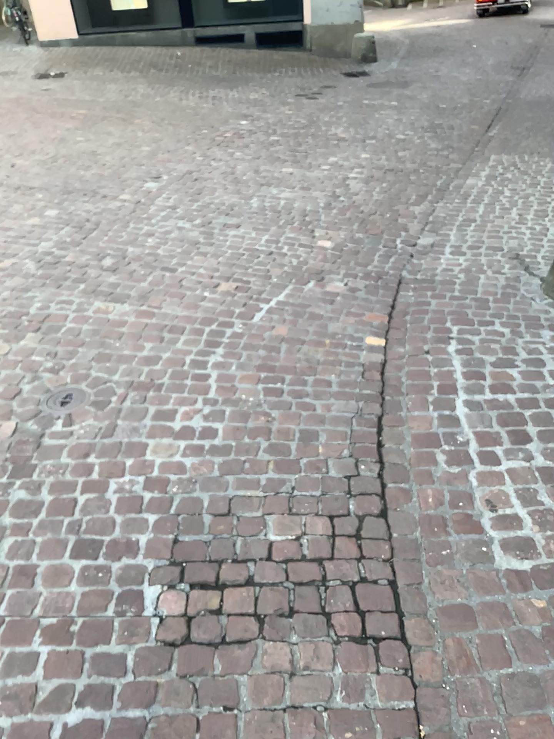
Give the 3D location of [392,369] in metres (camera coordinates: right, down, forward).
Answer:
(0.53, 0.04, 2.81)

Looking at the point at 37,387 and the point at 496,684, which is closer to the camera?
the point at 496,684

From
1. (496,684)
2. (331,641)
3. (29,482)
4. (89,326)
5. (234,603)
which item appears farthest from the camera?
(89,326)

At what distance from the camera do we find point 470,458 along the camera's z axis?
7.36ft

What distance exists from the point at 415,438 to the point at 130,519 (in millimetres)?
1090

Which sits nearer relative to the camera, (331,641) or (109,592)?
(331,641)

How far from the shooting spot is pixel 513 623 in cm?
165

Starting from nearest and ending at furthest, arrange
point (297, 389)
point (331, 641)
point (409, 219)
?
point (331, 641) < point (297, 389) < point (409, 219)

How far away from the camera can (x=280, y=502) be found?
82.5 inches

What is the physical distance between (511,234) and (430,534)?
2879mm

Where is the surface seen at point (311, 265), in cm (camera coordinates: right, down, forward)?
(22, -60, 387)

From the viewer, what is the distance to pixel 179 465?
2.27m

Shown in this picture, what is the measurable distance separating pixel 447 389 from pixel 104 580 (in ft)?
5.16

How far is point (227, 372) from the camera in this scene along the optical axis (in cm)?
280

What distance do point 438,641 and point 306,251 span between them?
9.37 ft

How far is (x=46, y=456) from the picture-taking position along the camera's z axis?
231cm

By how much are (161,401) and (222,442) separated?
1.26ft

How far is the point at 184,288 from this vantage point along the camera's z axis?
3568 mm

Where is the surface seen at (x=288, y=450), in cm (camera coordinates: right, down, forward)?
(5, 33, 233)

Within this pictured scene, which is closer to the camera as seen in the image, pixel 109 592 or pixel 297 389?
pixel 109 592

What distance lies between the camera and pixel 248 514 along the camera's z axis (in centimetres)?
205

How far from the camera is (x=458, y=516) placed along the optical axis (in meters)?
2.00

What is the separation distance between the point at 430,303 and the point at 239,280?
3.63 ft
